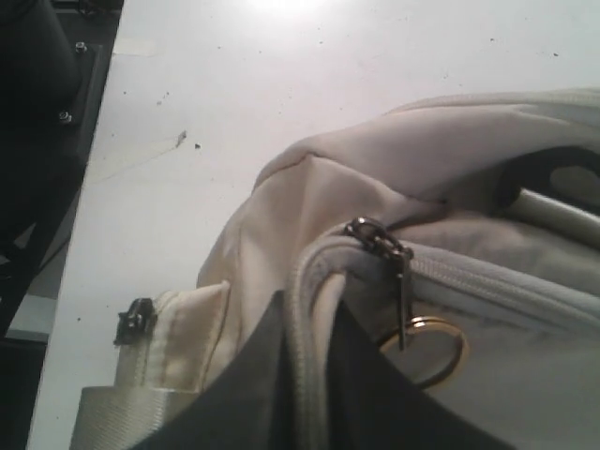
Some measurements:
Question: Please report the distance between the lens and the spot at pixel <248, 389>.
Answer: In this image, the depth of the spot at pixel <248, 389> is roughly 0.075 meters.

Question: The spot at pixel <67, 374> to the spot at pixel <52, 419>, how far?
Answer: Between the spot at pixel <67, 374> and the spot at pixel <52, 419>, the distance is 0.025 meters.

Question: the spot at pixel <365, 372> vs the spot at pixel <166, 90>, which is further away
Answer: Comparing the spot at pixel <365, 372> with the spot at pixel <166, 90>, the object at greater depth is the spot at pixel <166, 90>.

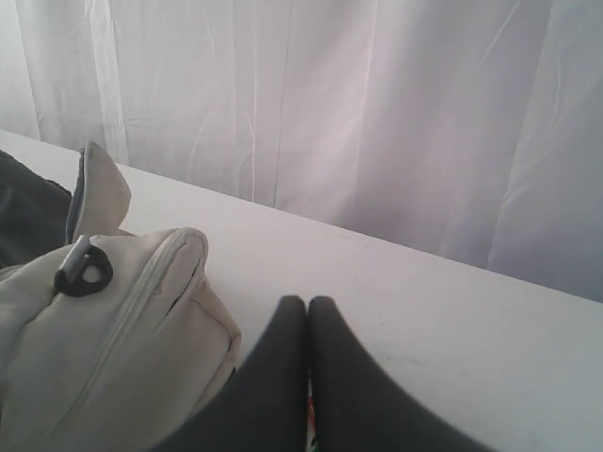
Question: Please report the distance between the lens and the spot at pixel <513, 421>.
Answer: In this image, the depth of the spot at pixel <513, 421> is roughly 0.495 meters.

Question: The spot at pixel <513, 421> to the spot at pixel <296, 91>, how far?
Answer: Between the spot at pixel <513, 421> and the spot at pixel <296, 91>, the distance is 0.589 meters.

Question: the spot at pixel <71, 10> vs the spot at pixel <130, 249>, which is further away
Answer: Comparing the spot at pixel <71, 10> with the spot at pixel <130, 249>, the object at greater depth is the spot at pixel <71, 10>.

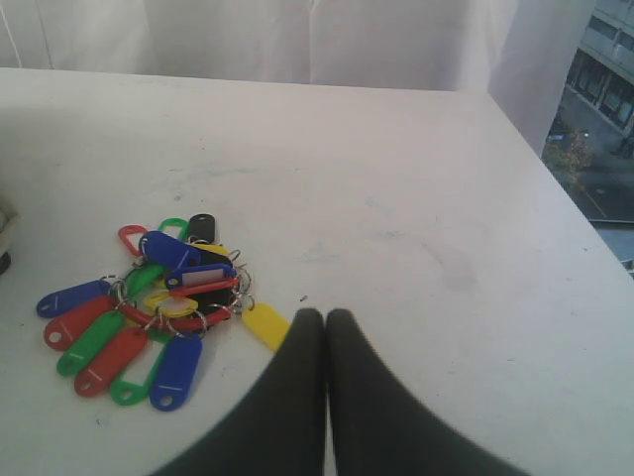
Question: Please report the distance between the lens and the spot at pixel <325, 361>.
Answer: In this image, the depth of the spot at pixel <325, 361> is roughly 0.097 meters.

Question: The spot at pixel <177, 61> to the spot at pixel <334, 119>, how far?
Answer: Between the spot at pixel <177, 61> and the spot at pixel <334, 119>, the distance is 0.292 meters.

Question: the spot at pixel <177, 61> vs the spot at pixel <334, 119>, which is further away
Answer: Comparing the spot at pixel <177, 61> with the spot at pixel <334, 119>, the object at greater depth is the spot at pixel <177, 61>.

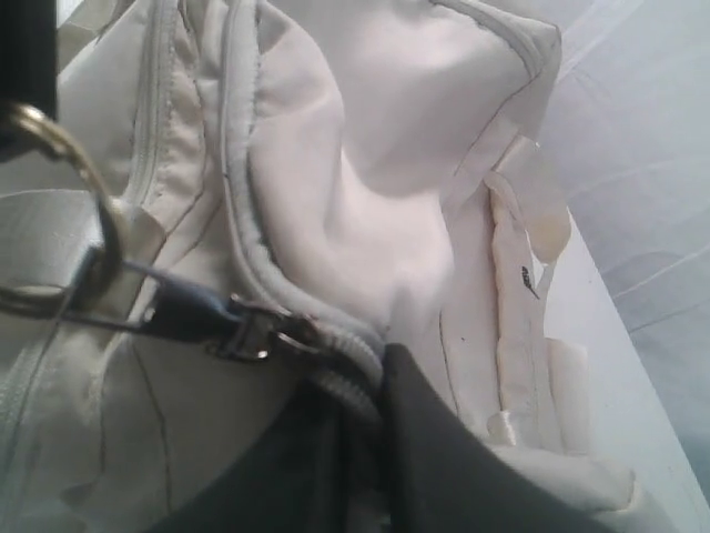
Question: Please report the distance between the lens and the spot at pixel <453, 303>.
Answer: In this image, the depth of the spot at pixel <453, 303> is roughly 0.360 meters.

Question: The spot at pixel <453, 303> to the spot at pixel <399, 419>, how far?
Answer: Between the spot at pixel <453, 303> and the spot at pixel <399, 419>, the distance is 0.280 meters.

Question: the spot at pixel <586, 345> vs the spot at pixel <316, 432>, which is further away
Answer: Comparing the spot at pixel <586, 345> with the spot at pixel <316, 432>, the object at greater depth is the spot at pixel <586, 345>.

